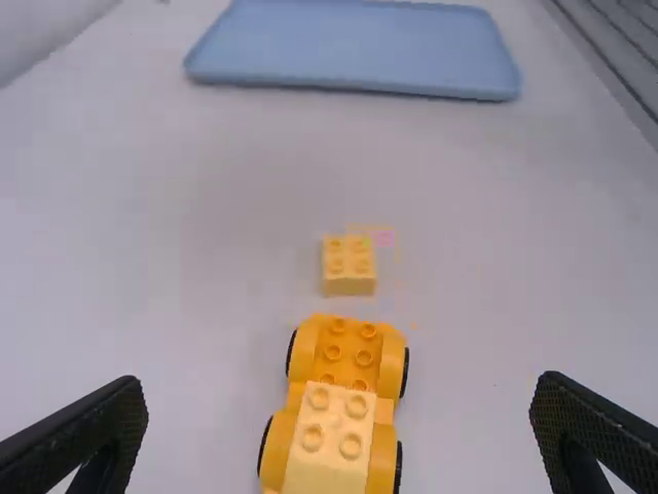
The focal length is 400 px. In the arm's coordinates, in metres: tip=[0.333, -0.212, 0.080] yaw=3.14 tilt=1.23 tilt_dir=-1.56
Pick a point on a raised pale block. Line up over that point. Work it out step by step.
Raised pale block: pixel (332, 437)
Going straight down, the gripper lands at: (346, 488)
Offset right in the image ≈ -0.006 m
Offset up in the image ≈ 0.018 m
Image right, in the arm's axes = (cos(yaw), sin(yaw)) = (cos(3.14), sin(3.14)) = (-1.000, 0.002)
Image up, in the arm's axes = (-sin(yaw), cos(yaw)) = (-0.002, -1.000)
Move = offset right · image right + offset up · image up = -0.006 · (-1.000, 0.002) + 0.018 · (-0.002, -1.000) = (0.006, -0.018) m
Target = tip + move = (0.333, -0.212) + (0.006, -0.018) = (0.339, -0.230) m
Distance to move = √(0.006² + (-0.018)²) = 0.019 m
Lined up to begin with (within 0.02 m)? 0.019 < 0.02, so yes
